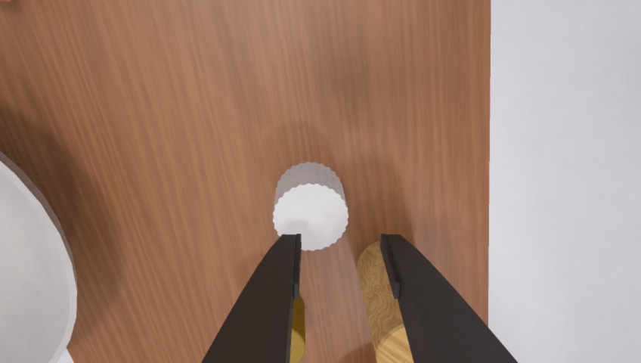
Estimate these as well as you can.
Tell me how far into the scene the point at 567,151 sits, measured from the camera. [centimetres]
21.7 cm.
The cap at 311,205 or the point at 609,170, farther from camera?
The point at 609,170.
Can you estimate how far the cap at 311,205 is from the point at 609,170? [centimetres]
15.9 cm.
